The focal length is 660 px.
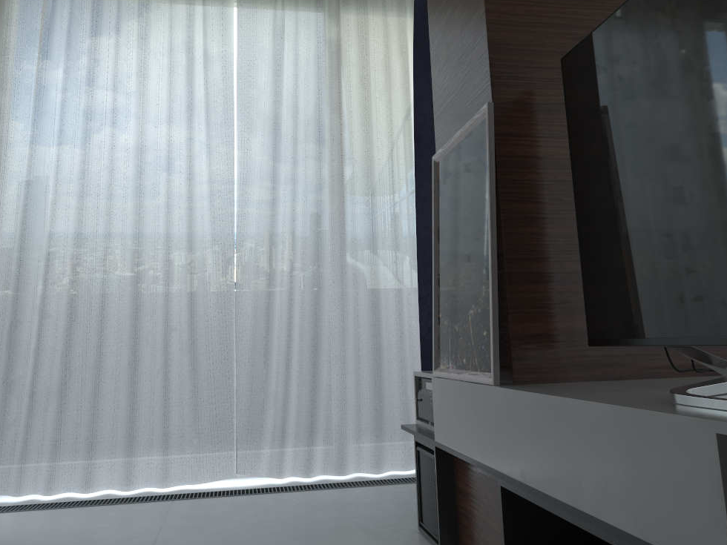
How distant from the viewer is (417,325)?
10.8 ft

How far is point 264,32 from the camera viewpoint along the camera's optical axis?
10.9 ft

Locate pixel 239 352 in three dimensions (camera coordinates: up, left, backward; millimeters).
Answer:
(-373, 580, -3116)

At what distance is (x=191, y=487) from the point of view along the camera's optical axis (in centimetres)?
304

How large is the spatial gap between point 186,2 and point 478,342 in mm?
2477

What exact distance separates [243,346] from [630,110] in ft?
7.31

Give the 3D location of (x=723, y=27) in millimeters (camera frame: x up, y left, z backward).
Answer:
(405, -596, -1057)

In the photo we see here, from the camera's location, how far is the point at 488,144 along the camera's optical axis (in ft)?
5.34

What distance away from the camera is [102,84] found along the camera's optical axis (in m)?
3.14

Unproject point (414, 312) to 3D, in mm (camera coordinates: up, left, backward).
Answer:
(-198, -255, -3316)

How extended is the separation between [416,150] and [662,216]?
2.21 m

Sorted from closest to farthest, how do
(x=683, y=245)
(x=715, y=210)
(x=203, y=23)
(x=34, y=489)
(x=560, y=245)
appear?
(x=715, y=210) < (x=683, y=245) < (x=560, y=245) < (x=34, y=489) < (x=203, y=23)

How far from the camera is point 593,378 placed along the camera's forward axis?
5.31 ft

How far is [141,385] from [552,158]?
216 cm

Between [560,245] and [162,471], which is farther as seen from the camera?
[162,471]

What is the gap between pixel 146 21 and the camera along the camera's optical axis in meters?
3.16

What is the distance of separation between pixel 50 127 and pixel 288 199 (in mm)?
1192

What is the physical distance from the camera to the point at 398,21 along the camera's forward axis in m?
3.44

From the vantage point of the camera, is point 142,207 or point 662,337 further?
point 142,207

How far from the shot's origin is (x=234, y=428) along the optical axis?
307 cm

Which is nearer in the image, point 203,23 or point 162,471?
point 162,471

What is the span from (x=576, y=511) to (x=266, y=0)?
117 inches

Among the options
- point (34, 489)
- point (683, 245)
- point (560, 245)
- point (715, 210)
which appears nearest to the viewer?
point (715, 210)
